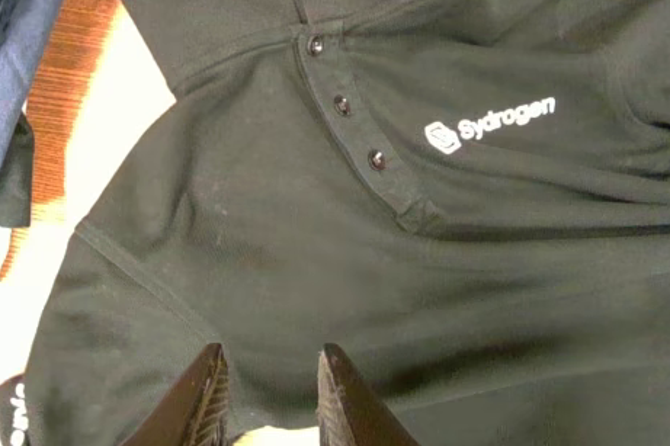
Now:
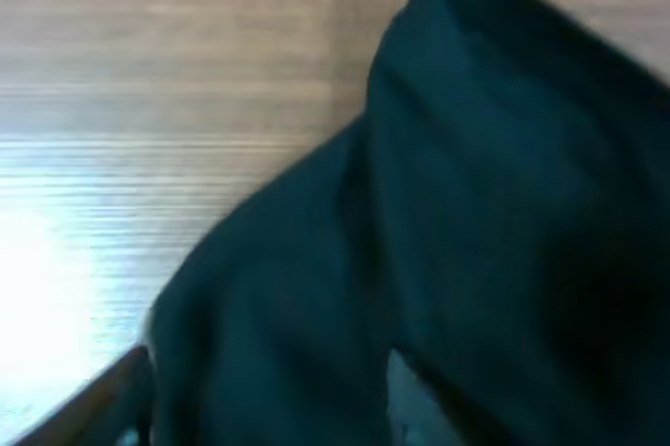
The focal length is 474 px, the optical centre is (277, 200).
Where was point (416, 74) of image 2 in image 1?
out of view
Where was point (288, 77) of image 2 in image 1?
out of view
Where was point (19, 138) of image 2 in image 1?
out of view
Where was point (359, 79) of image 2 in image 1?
out of view
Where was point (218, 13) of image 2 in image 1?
out of view
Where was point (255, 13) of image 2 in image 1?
out of view
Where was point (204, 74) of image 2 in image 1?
out of view
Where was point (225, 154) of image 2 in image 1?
out of view
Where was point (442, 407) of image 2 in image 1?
on the gripper
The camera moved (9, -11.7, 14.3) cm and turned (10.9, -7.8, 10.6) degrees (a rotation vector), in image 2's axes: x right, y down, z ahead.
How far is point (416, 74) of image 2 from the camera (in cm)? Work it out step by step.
Same point in image 1: out of view, so can't triangulate
Depth by eye ≈ 16.2 cm
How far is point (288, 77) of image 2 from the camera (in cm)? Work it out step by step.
Same point in image 1: out of view, so can't triangulate
Depth by eye ≈ 17.2 cm
